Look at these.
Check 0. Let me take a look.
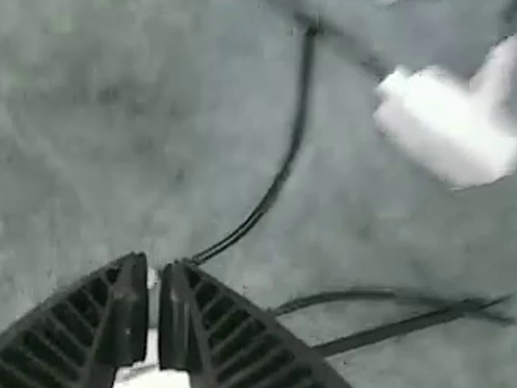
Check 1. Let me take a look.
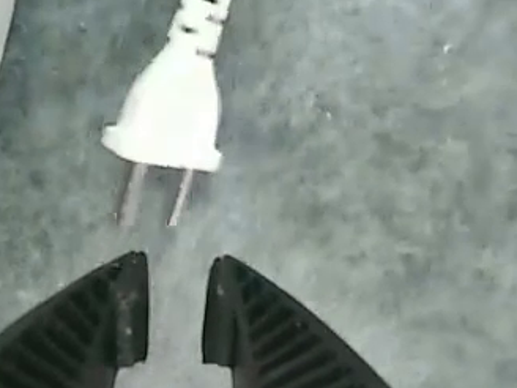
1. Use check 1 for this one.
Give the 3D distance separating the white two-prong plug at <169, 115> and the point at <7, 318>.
approximately 7.4 cm
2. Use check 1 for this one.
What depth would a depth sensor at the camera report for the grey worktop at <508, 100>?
approximately 16.1 cm
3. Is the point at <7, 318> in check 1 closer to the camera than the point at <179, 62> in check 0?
yep
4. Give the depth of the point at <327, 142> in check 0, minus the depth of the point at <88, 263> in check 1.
12.3 cm
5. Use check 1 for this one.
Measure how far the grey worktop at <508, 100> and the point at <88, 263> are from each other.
approximately 10.4 cm
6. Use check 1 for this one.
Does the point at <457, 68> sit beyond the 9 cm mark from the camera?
yep
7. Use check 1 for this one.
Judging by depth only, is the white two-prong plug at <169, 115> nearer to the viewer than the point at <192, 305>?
yep
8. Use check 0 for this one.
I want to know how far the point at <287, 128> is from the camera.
approximately 29.1 cm
